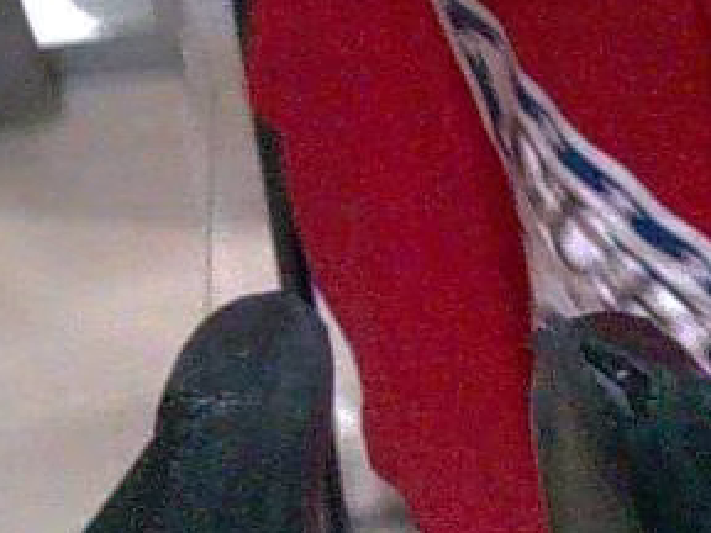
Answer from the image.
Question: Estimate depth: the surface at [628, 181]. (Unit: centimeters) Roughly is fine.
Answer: 32 cm, roughly.

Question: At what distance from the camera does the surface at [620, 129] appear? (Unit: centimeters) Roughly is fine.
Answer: It's roughly 30 cm from the lens.

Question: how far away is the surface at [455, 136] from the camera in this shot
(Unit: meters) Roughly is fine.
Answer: Roughly 0.40 m from the viewpoint.

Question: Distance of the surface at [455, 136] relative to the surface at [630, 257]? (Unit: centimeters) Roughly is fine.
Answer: About 10 cm apart.

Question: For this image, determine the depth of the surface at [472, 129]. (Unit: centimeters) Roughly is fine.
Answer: Depth: 39 cm.

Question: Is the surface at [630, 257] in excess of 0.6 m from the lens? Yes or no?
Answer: no

